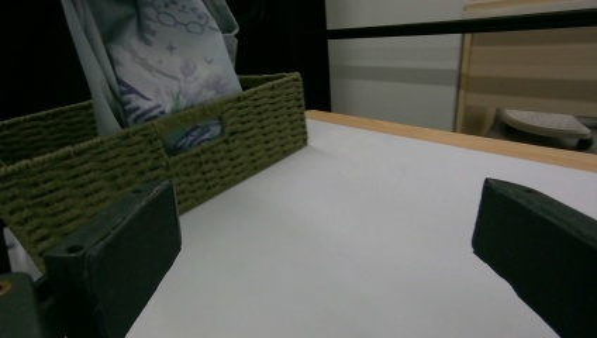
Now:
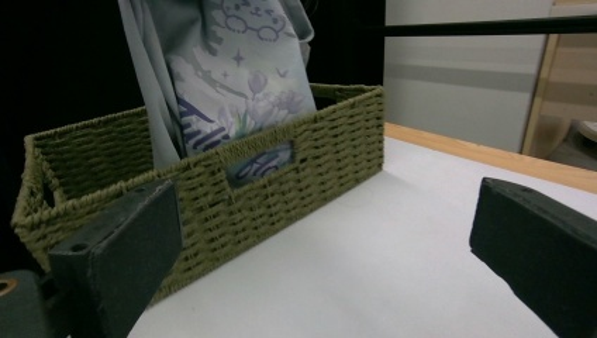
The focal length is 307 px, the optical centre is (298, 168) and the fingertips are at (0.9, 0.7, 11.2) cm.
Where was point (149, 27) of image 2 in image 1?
[89, 19]
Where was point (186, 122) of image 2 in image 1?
[126, 99]
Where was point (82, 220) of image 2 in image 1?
[36, 178]
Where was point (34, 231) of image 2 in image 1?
out of view
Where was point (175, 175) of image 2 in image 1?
[116, 142]
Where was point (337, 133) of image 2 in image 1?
[260, 111]
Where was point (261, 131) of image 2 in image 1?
[192, 108]
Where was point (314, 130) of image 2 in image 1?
[239, 108]
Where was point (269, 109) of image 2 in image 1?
[199, 89]
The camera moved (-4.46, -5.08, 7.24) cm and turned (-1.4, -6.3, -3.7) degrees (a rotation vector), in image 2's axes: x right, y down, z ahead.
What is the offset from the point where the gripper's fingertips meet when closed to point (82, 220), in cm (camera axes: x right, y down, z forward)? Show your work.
Match in image 1: (36, 178)
Lens distortion: small
Corrected for the turn = (36, 178) rotated by (1.4, 6.3, 3.7) degrees = (90, 155)
Disparity in y = 155 − 220 = -65 px
Pixels from centre = 155 − 168 = -13 px
Depth = (focal length × move down − pixels from centre × move ahead) ÷ disparity = (307 × (-5.08) − (-13) × 7.24) ÷ (-65) = (-1559.56 − (-94.12)) ÷ (-65) = -1465.44 ÷ (-65) = 22.5 cm
Right of the camera = (x − centre x) × depth ÷ focal length = (82 − 298) × 22.5 ÷ 307 = -15.8 cm
Down from the camera = (y − centre y) × depth ÷ focal length = (220 − 168) × 22.5 ÷ 307 = 3.8 cm
From the fingertips = (right, down, depth) − fingertips = (-15.8, 3.8, 22.5) − (0.9, 0.7, 11.2) = (-16.7, 3.1, 11.3) cm
Is that point where the fingertips would close? no
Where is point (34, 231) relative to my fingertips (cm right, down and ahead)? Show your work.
Match in image 1: out of view, so can't triangulate
Depth by eye ≈ 20.8 cm
Right of the camera ≈ -18.1 cm
Down from the camera ≈ 4.3 cm
From the fingertips = (right, down, depth) − fingertips = (-18.1, 4.3, 20.8) − (0.9, 0.7, 11.2) = (-19.0, 3.6, 9.6) cm
Is that point where the fingertips would close? no
